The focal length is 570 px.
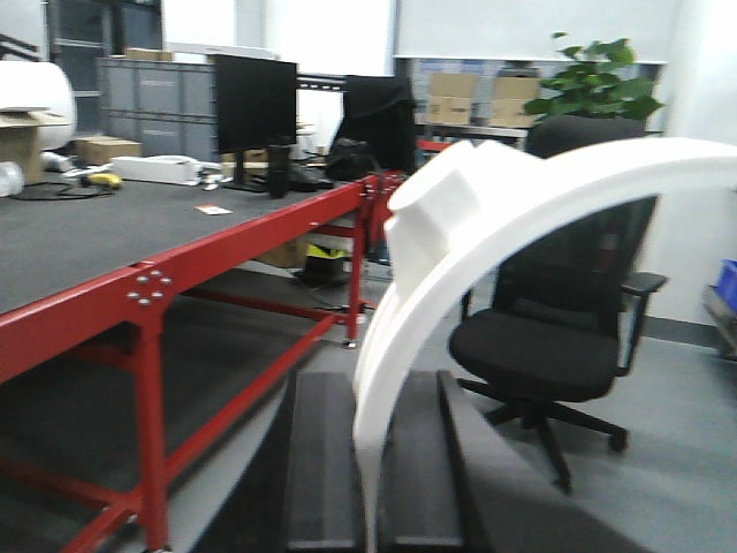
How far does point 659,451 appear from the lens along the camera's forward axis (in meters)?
1.976

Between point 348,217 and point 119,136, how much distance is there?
113.3 centimetres

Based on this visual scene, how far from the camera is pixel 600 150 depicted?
9.3 centimetres

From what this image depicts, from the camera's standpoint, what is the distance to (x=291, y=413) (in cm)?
9.6

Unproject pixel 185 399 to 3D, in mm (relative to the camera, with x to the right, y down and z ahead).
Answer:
(-673, 512, 2134)

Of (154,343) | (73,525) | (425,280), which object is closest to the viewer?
(425,280)

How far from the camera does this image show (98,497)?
1451 mm

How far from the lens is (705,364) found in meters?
2.598

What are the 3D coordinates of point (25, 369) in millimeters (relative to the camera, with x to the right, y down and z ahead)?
(-564, 180, 957)

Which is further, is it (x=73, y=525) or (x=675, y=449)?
(x=675, y=449)

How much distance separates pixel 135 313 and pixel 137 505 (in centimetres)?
54.0

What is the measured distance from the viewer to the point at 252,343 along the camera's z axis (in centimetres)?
258.0

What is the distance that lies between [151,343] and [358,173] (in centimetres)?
135.9

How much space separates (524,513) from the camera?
6.9 centimetres

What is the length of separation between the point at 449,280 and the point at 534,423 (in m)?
1.946

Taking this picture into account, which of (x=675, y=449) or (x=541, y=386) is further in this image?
(x=675, y=449)

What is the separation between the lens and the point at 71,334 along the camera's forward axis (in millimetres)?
1065

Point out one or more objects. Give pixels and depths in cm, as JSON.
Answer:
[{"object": "monitor", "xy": [255, 105], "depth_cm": 201.8}, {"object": "white curved pipe", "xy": [461, 265], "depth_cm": 8.6}]
